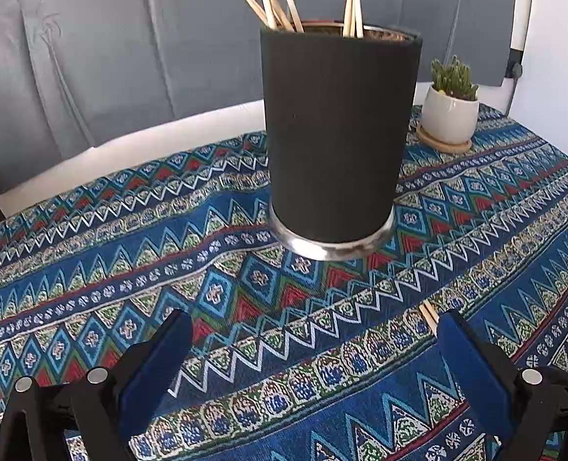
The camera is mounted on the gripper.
**How far into the scene is the point at 331,211, counting from the camera?**
0.213 m

**What depth does the camera see the point at 344,226 at?**
0.222 m

**What is the depth value of the point at 463,368?**
0.080 m

**I'm checking: the point at 448,222 further than 0.14 m from the camera? (Y/N)**
Y

**Need to know if the point at 319,230 is further from the camera than the point at 257,70. (Y/N)**
N

